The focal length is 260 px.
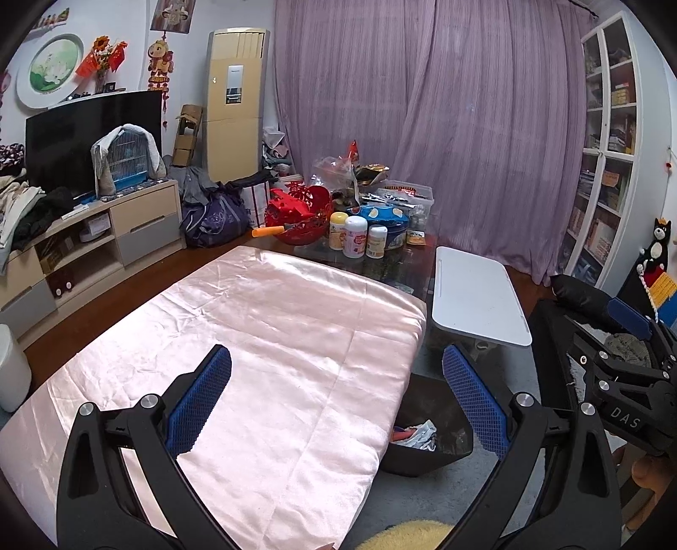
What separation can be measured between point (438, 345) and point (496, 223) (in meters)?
1.20

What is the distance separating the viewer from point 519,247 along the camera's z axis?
1.60 m

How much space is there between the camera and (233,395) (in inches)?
12.48

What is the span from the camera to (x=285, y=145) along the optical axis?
207.0 cm

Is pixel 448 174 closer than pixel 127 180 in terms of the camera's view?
No

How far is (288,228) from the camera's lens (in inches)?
27.01

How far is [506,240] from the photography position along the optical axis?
162.6 centimetres

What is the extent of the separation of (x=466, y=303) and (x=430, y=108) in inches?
55.95

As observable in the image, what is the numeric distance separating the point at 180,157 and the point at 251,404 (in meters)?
1.86

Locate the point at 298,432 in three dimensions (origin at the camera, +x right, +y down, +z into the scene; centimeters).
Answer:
(-5.2, 20.2, 28.2)

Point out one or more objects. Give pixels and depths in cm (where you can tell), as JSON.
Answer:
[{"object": "blue tin", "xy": [383, 219], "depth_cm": 69.3}, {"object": "dark trash bin", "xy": [439, 452]}, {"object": "white folding table", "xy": [476, 292], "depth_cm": 82.5}, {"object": "pink satin cloth", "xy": [262, 339], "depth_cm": 42.0}, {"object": "red basket", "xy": [303, 216], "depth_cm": 70.2}]

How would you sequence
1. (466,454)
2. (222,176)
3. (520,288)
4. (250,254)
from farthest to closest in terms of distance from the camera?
(222,176) → (520,288) → (250,254) → (466,454)

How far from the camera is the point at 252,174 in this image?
191.1cm

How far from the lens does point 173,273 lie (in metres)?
1.29

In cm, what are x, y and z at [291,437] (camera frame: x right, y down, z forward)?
(-5.9, 20.5, 27.4)

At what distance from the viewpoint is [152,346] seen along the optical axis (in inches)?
14.22

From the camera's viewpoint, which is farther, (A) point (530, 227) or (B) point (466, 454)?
(A) point (530, 227)

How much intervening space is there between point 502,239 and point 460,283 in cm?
111.5
